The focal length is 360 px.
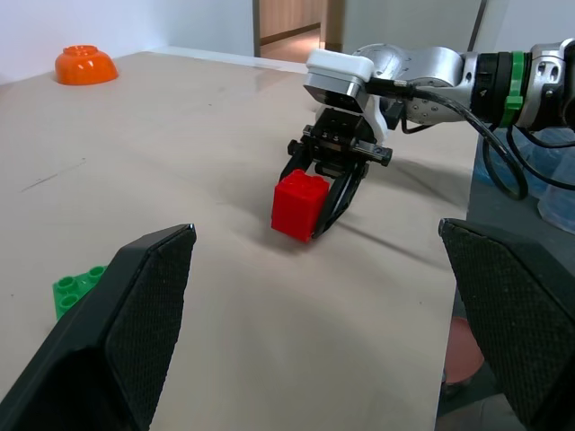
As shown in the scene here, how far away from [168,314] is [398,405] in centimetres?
14.7

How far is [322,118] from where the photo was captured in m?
0.29

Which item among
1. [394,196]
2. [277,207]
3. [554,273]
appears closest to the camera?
[554,273]

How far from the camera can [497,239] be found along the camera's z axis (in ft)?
0.26

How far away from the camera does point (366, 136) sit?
0.29m

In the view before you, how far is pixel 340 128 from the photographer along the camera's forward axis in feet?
0.93

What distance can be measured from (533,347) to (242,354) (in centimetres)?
16.0

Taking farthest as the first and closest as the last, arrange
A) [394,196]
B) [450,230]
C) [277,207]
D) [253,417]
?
[394,196]
[277,207]
[253,417]
[450,230]

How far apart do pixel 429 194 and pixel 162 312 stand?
31.7 cm

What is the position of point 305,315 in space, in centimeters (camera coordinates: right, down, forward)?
(1.2, 6.3, 22.2)

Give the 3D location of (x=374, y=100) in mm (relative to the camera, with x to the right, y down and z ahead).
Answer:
(67, -89, 274)

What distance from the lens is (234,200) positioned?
1.070 feet

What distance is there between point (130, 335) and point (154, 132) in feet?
1.42

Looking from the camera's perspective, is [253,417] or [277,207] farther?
[277,207]

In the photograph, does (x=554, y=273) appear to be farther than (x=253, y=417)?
No

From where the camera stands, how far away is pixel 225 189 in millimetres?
344

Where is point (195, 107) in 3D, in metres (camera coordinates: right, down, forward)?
(-0.138, -0.163, 0.533)

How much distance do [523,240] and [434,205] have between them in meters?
0.27

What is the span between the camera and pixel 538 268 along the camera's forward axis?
0.223 ft

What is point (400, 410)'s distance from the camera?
0.574 ft

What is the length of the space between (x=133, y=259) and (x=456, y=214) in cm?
30.4

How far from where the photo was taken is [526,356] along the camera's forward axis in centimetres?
6.7

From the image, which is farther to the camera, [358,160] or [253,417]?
[358,160]
